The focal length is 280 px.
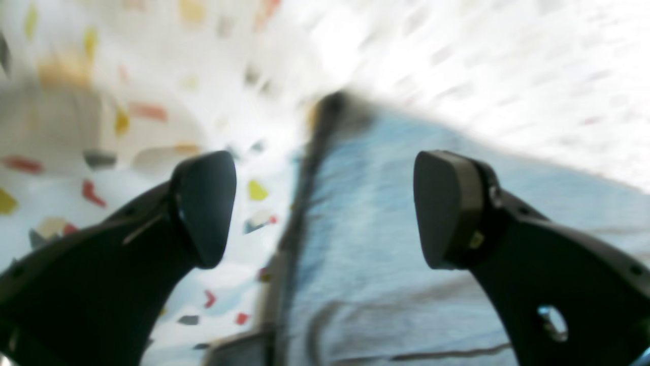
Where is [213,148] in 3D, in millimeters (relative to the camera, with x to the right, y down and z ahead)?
(-55, -18, 131)

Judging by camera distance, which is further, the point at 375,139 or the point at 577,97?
the point at 577,97

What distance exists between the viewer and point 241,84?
0.422 feet

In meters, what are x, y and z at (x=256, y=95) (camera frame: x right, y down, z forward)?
(-0.035, -0.043, 0.132)

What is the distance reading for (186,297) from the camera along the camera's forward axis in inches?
5.71

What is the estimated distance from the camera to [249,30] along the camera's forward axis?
4.95 inches

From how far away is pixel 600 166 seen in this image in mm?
235

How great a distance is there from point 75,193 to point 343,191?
0.12 m

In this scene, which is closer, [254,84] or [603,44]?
[254,84]

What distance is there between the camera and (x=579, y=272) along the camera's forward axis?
0.170ft

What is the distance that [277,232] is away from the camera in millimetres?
153

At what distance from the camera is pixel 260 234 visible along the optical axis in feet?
0.49

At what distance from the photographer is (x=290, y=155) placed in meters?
0.14

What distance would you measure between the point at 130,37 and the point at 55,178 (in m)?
0.07

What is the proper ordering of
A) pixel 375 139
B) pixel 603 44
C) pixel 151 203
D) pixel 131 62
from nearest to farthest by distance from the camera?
pixel 151 203 → pixel 131 62 → pixel 375 139 → pixel 603 44

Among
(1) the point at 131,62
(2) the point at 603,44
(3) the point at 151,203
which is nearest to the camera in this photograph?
(3) the point at 151,203

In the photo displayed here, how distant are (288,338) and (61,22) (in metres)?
0.19

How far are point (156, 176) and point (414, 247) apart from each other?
160 mm

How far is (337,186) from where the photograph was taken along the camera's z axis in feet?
0.52

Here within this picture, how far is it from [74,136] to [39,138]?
0.039 feet

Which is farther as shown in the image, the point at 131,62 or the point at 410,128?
the point at 410,128

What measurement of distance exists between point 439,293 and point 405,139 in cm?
12.8

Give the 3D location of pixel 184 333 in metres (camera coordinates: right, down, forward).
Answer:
(-0.080, 0.081, 0.150)
